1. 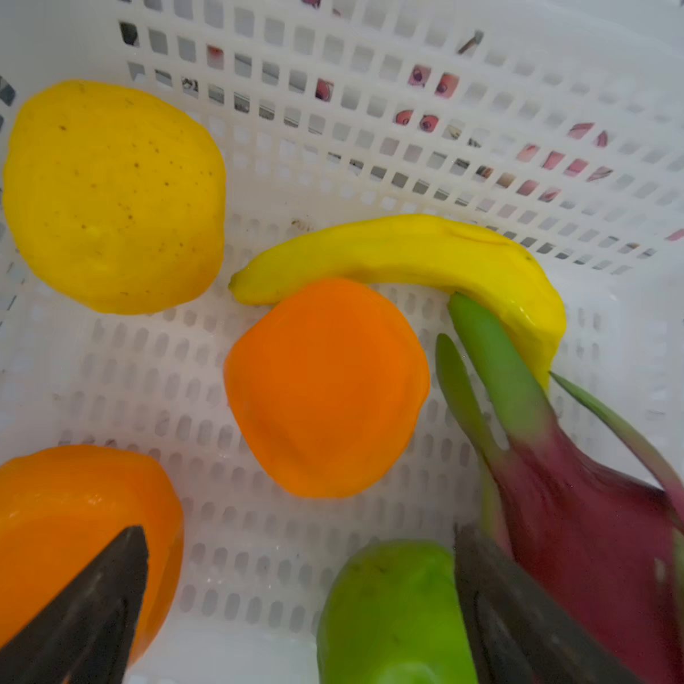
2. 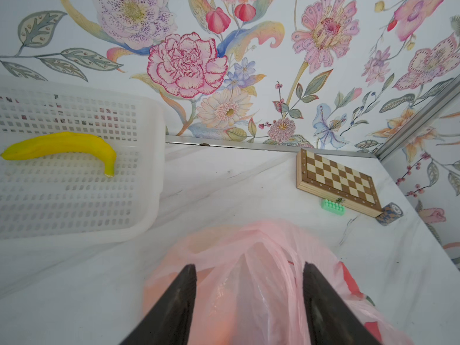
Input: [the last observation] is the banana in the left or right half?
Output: left
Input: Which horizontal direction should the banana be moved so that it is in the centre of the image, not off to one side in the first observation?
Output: left
